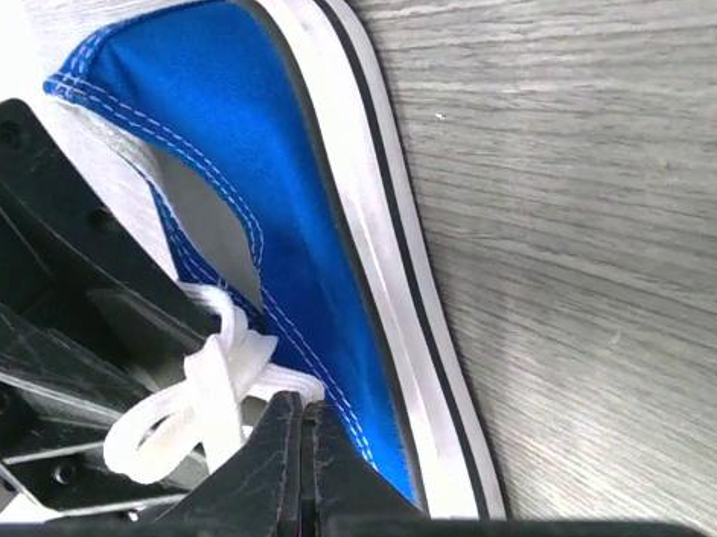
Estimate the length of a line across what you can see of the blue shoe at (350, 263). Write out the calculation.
Real size ~ 15.1 cm
Opposite edges: (169, 8), (495, 467)
Apparent size = sqrt((495 - 169)**2 + (467 - 8)**2) = 563 px
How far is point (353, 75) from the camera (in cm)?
16.4
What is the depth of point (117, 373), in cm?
16.1
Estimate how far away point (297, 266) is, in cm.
17.7
